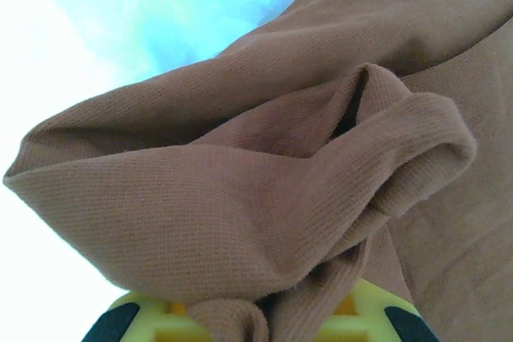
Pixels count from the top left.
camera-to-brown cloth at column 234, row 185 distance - 8 cm
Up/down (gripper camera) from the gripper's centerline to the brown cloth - up
